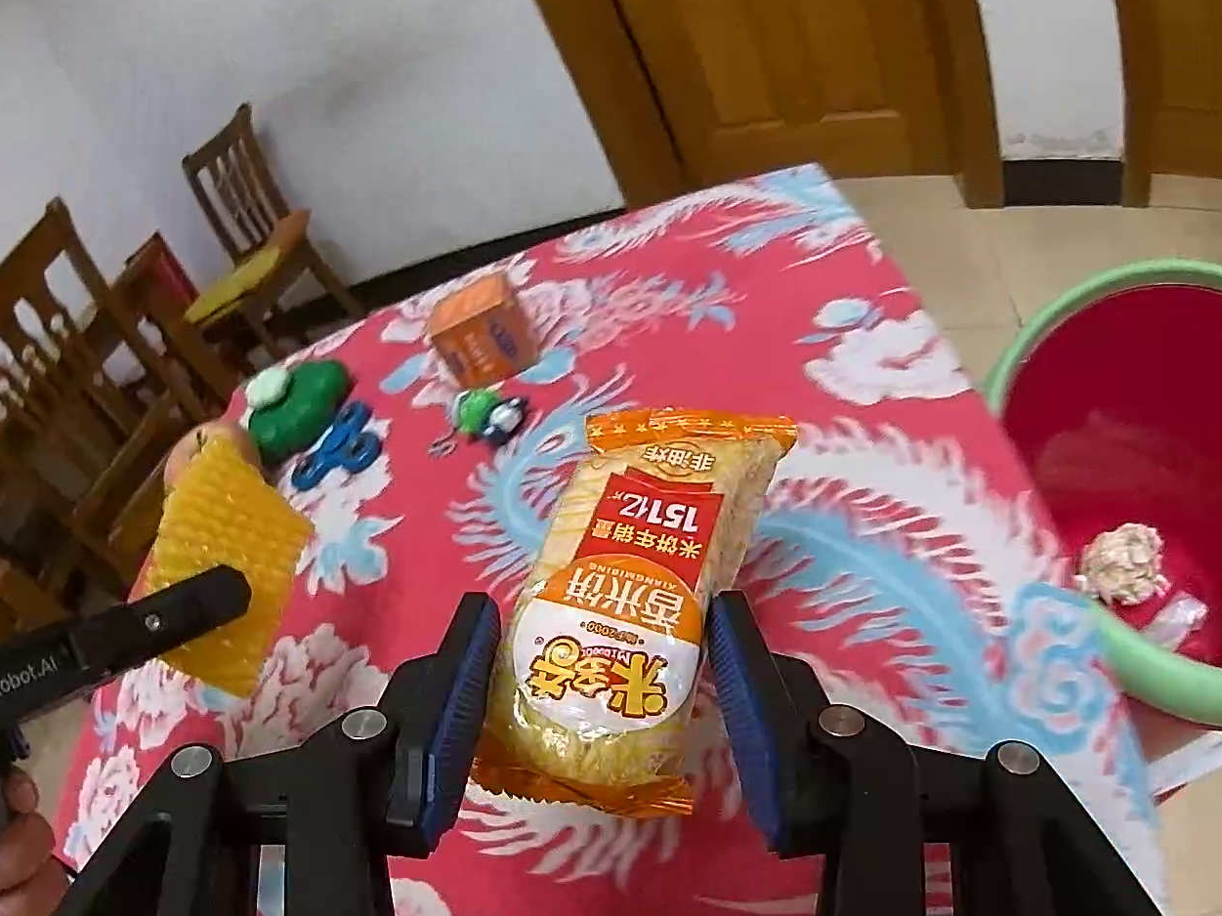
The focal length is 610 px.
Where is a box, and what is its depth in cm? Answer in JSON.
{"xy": [478, 328], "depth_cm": 30.9}
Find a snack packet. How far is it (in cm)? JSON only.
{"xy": [652, 522], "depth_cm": 12.1}
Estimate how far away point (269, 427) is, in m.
0.38
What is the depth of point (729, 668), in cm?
9.9
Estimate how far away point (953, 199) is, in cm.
125.3
